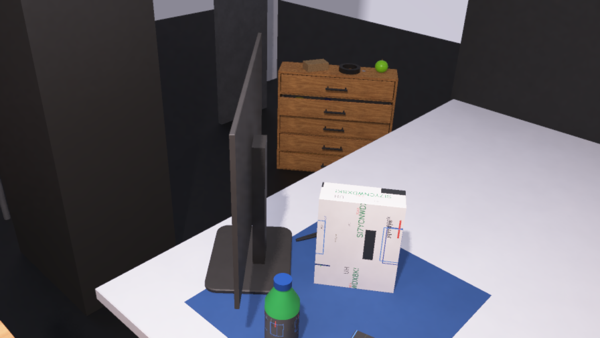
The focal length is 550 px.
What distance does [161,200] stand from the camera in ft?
6.944

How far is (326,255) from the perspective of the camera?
1064 millimetres

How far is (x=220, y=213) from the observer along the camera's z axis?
105.11 inches

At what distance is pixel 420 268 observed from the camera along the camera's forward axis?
115.6cm

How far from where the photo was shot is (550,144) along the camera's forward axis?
1708 mm

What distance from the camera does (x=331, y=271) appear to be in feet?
3.546

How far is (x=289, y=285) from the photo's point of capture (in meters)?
0.878

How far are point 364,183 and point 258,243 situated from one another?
1.469 ft

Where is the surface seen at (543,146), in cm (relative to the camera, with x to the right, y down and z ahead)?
(75.4, -7.0, 169.4)

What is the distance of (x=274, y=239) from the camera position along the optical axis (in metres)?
1.211

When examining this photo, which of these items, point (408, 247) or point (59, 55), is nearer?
point (408, 247)

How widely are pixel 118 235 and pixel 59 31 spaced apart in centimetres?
77.3

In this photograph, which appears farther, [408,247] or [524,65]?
[524,65]

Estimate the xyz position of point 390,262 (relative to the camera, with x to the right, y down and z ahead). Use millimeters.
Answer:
(174, 179, 1050)

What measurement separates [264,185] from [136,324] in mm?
343

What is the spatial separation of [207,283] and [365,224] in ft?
1.094

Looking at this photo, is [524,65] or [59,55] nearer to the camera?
[59,55]
